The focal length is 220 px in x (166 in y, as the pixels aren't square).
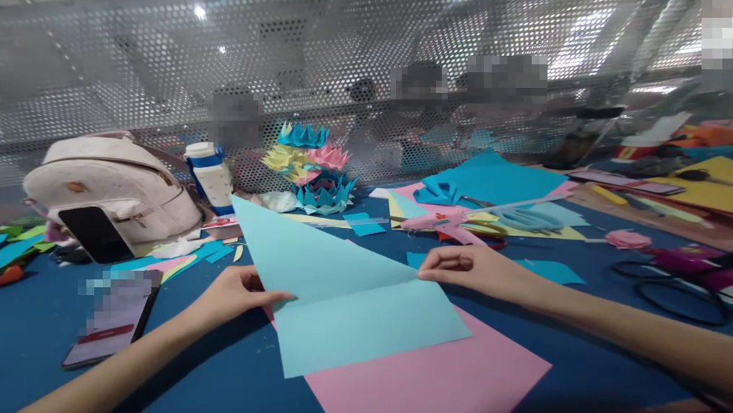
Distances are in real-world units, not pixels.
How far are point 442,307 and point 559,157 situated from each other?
2.538 feet

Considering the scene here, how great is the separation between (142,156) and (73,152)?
10.0 centimetres

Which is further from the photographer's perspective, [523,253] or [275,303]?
[523,253]

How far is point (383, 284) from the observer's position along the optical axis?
0.293 metres

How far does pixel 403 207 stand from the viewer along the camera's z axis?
1.841 feet

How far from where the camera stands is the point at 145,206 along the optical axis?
312 mm

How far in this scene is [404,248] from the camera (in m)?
0.419

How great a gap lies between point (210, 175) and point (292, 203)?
20.3cm

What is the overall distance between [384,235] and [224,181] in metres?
0.371

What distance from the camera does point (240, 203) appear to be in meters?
0.254

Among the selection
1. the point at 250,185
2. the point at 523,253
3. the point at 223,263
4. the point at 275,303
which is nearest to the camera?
the point at 275,303

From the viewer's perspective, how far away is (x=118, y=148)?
0.942 feet

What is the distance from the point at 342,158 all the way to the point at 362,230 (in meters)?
0.214

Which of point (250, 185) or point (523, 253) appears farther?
point (250, 185)

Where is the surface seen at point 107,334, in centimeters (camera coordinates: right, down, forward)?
(-31.5, 21.3, 18.1)

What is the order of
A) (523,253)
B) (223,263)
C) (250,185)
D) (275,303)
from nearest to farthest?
1. (275,303)
2. (223,263)
3. (523,253)
4. (250,185)

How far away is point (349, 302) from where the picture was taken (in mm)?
273

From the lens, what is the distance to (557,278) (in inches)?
15.71

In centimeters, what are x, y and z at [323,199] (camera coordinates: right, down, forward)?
(-9.3, -2.2, 48.3)

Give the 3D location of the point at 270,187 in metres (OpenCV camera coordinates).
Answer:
(-0.258, -0.072, 0.567)

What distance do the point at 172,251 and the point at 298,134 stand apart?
1.282 feet

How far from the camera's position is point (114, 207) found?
11.04 inches
